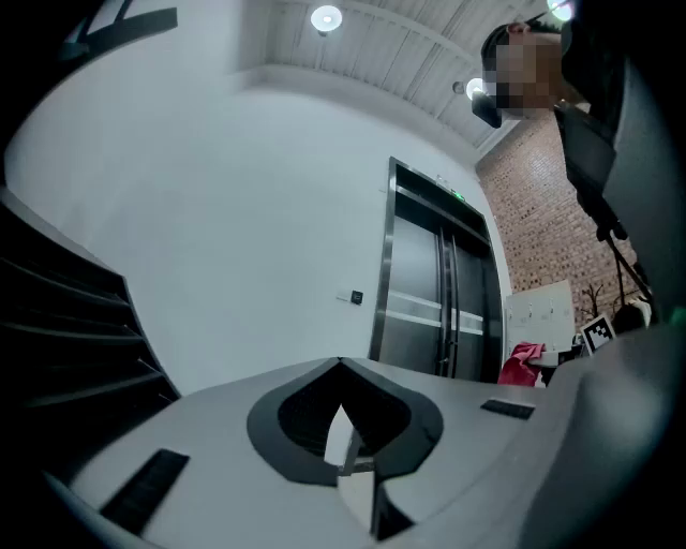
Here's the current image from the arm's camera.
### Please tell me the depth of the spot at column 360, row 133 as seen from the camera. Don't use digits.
One hundred ninety-nine centimetres

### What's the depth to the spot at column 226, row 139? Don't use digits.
One hundred thirty-three centimetres

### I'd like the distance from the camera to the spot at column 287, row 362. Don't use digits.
Eighty-nine centimetres

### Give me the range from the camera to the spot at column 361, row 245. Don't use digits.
One hundred thirty-one centimetres

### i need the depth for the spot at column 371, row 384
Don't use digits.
Seven centimetres

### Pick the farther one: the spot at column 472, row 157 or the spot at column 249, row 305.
The spot at column 472, row 157

